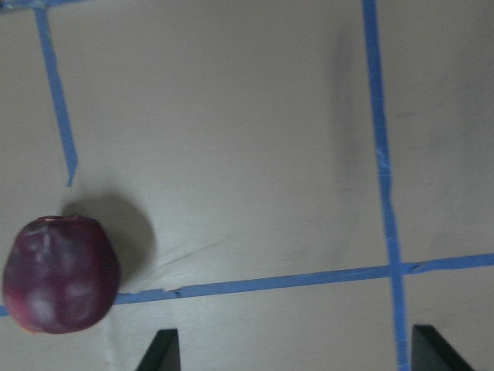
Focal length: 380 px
Q1. Checking: how far is the streaky red round apple from my camera right now?
A1. 272 mm

Q2. What side-to-side motion aligns the claw with the streaky red round apple?
A2. 157 mm to the left

